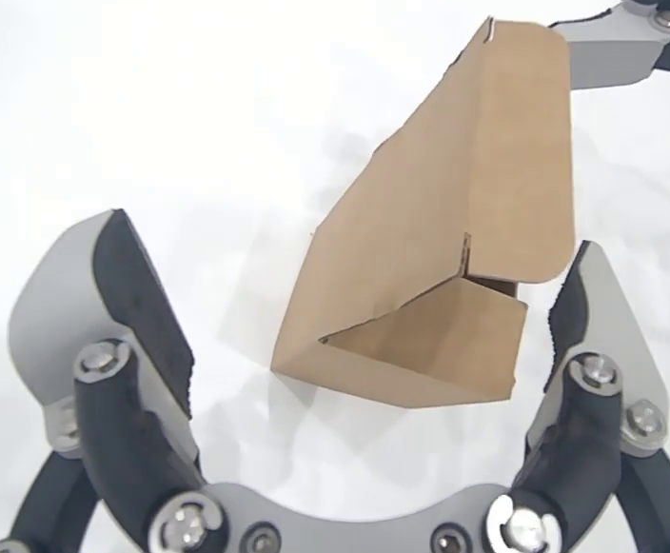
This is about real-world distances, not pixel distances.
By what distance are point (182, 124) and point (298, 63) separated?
9.2 cm

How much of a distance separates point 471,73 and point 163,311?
0.302 feet

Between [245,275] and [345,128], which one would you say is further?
[345,128]

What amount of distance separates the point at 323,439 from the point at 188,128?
0.178m

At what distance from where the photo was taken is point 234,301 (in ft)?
0.756

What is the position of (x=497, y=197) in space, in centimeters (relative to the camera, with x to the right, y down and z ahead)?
(3.2, -1.6, 8.8)

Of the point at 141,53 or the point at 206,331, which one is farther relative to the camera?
the point at 141,53

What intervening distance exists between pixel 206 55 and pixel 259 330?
16.8 centimetres

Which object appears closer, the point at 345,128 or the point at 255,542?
the point at 255,542

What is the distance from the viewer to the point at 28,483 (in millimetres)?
183

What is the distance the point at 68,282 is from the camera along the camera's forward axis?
0.081 metres

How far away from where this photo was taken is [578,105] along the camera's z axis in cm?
38.0

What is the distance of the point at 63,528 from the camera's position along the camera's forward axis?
76mm

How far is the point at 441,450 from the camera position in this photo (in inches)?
9.71

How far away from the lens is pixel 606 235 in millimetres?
343

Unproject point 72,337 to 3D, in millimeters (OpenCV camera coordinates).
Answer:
(-45, 10, 80)

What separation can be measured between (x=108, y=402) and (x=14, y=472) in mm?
153

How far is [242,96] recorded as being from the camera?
10.41 inches

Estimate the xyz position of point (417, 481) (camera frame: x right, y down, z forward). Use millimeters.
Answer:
(42, 103, 238)

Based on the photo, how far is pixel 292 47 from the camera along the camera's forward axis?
0.288 m

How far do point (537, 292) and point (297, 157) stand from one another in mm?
181

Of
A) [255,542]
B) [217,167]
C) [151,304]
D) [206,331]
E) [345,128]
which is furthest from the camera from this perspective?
[345,128]

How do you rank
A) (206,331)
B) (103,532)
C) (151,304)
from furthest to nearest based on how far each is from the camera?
1. (206,331)
2. (103,532)
3. (151,304)
